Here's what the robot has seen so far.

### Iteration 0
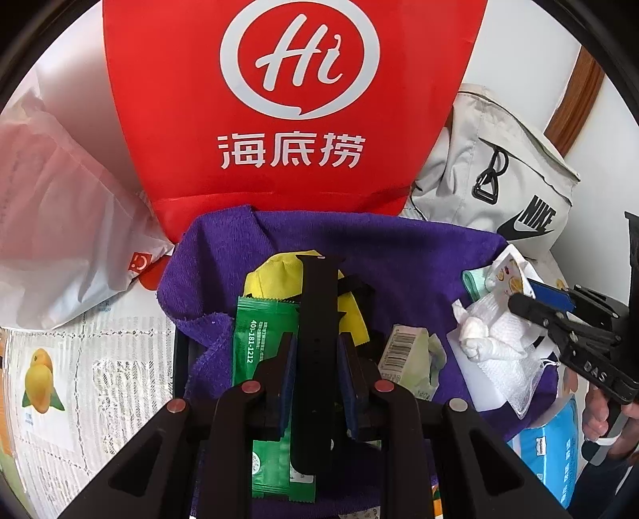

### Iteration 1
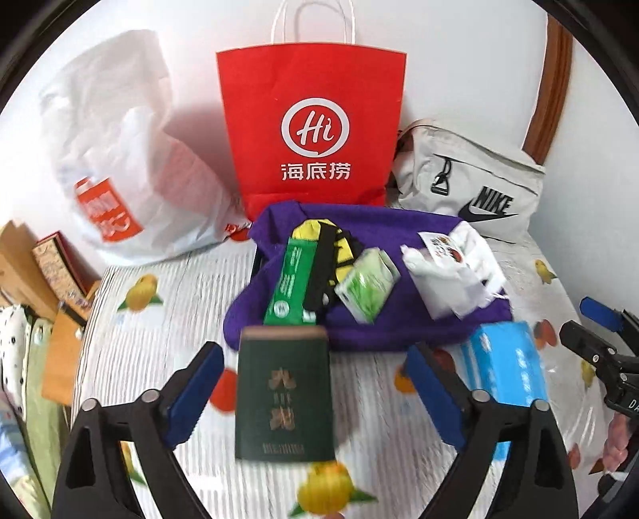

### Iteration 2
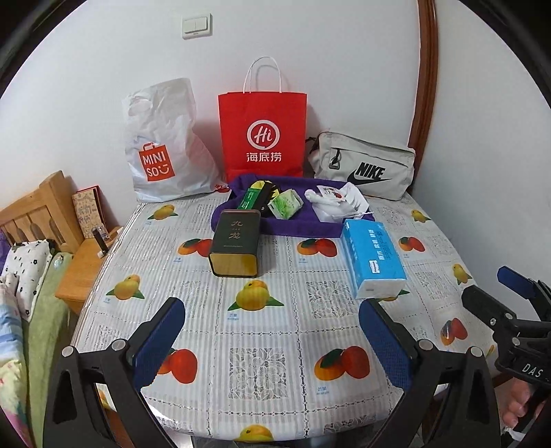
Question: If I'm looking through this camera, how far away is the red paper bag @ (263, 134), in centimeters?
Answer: The red paper bag @ (263, 134) sits about 51.2 cm away.

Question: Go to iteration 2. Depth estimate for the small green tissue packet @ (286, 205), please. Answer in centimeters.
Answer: Depth: 47.2 cm.

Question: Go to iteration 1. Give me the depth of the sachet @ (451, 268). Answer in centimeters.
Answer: Around 28.3 cm.

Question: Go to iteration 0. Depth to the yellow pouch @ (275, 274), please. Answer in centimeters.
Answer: The yellow pouch @ (275, 274) sits about 16.0 cm away.

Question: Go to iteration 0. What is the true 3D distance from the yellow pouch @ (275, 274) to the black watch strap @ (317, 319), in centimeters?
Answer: Around 4.5 cm.

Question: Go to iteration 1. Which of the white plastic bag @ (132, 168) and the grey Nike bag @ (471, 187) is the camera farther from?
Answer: Farther: the grey Nike bag

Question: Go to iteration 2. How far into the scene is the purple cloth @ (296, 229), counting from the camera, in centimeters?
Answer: 44.2 cm from the camera.

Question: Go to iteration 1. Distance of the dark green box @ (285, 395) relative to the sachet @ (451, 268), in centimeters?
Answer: Just about 24.9 cm.

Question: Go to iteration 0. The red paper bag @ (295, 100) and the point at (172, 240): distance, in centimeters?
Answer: Close to 16.0 cm.

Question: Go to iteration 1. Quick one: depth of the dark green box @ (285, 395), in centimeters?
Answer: It's 17.7 cm away.

